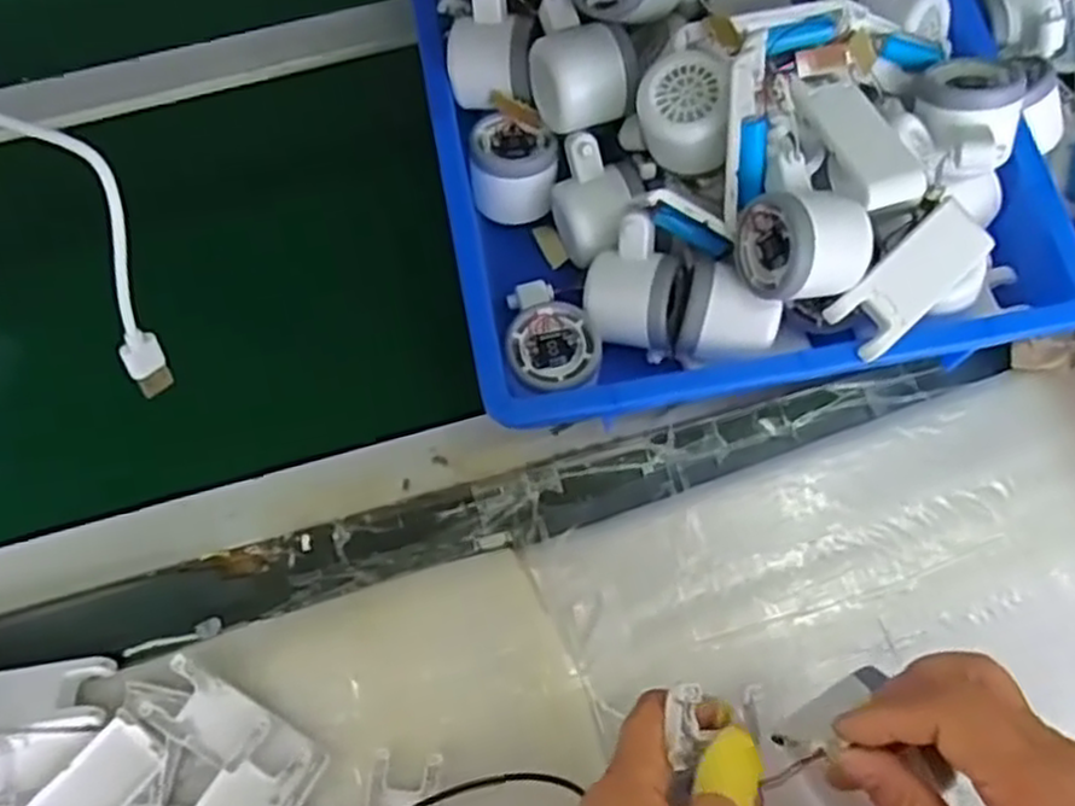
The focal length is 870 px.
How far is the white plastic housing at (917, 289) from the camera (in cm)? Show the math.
Endpoints: (857, 354), (987, 232)
Actual span: about 10.3 cm
Apparent span = sqrt((987 - 857)^2 + (354 - 232)^2) = 178 px
Distance from the camera = focal length * actual span / apparent span = 870 * 10.3 / 178 = 50.3 cm
